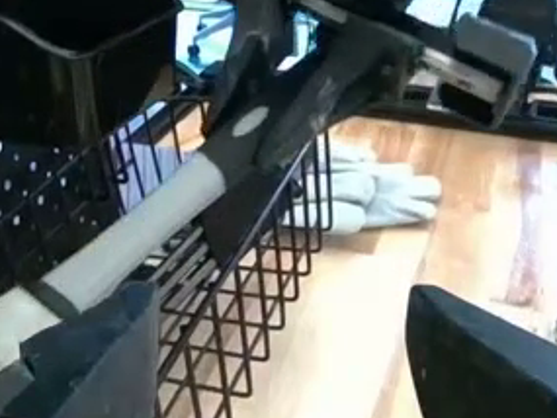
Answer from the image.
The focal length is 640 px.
I'm checking: the point at 55,403 further than 0.03 m from the camera?
a: No
b: Yes
b
Please determine how far apart the point at 145,387 and the point at 384,155 are.
a: 0.351 m
b: 0.632 m
b
I'm wondering how far the point at 262,389 is from the point at 270,79.
a: 0.128 m
b: 0.076 m
c: 0.215 m
c
i need the depth for the point at 262,389
a: 1.554 m
b: 0.805 m
c: 0.417 m
d: 3.001 m
c
Estimate the extra distance from the camera to the point at 370,213 compared with the point at 270,79.
a: 0.283 m
b: 0.142 m
a
I wonder if the point at 384,155 is further away from the camera than the point at 145,387.
a: No
b: Yes
b
How much distance separates the camera from the point at 149,77?
a: 0.163 m
b: 0.055 m
c: 0.280 m
d: 0.095 m
c
